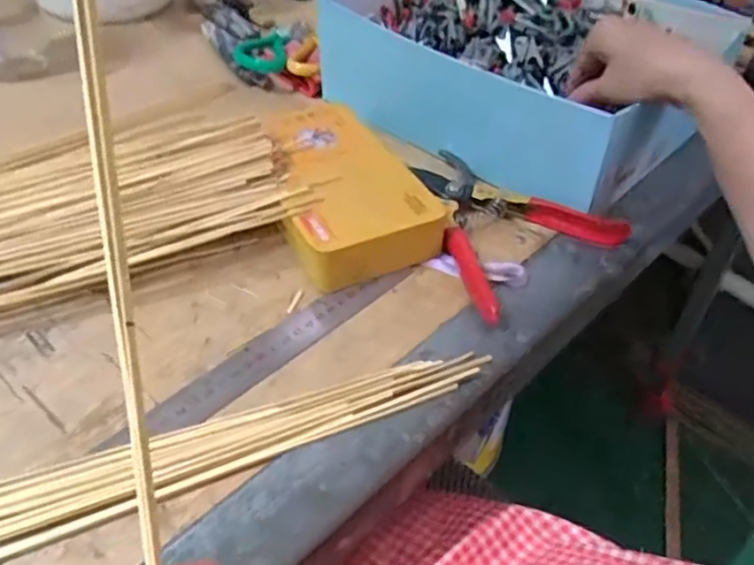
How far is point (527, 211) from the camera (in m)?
0.50
